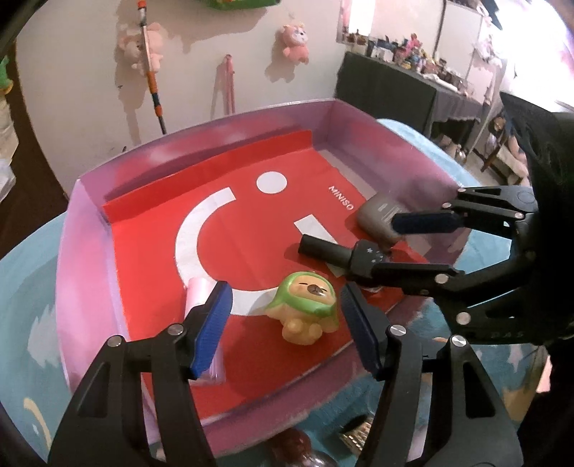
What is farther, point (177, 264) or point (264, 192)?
point (264, 192)

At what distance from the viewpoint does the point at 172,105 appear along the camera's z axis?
2.808 ft

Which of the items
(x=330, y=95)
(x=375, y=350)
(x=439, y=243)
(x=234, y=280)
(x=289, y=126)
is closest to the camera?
(x=375, y=350)

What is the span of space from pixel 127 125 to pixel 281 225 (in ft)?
3.594

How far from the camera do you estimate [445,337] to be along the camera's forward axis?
0.450 ft

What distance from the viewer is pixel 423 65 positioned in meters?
1.049

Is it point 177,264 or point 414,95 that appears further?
point 414,95

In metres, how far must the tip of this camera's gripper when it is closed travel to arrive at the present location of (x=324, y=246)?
0.054

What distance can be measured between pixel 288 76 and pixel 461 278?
132.8 cm

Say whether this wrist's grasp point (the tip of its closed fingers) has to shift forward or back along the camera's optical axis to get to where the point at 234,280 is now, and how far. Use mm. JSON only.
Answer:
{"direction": "forward", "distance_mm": 34}

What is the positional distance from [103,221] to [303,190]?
21.7cm

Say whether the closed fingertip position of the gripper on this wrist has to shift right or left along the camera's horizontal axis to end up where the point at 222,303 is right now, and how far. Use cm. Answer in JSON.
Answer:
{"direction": "left", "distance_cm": 3.1}

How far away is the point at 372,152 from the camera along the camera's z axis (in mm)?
237

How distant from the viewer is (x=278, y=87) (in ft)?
3.571

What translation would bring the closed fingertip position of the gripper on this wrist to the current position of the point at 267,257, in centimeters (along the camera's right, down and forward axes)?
(-1.4, -1.2, 4.9)

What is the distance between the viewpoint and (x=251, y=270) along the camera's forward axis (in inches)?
6.73

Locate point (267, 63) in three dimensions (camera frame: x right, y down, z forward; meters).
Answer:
(-0.093, -0.886, 0.937)

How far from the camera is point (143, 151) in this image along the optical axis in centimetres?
16.7

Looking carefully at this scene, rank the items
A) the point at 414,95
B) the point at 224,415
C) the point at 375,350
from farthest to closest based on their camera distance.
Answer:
the point at 414,95 > the point at 224,415 > the point at 375,350

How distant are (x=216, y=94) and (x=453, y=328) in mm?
1222

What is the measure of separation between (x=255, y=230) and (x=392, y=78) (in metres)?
1.226

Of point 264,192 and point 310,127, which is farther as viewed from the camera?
point 310,127

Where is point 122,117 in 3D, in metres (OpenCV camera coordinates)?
(-0.779, -0.536, 0.750)

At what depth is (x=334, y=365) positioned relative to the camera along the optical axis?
12.0 cm

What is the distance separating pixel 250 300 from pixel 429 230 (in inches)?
5.65

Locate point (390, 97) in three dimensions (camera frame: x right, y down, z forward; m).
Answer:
(0.583, -0.722, 0.961)

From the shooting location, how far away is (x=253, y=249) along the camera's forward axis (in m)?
0.183
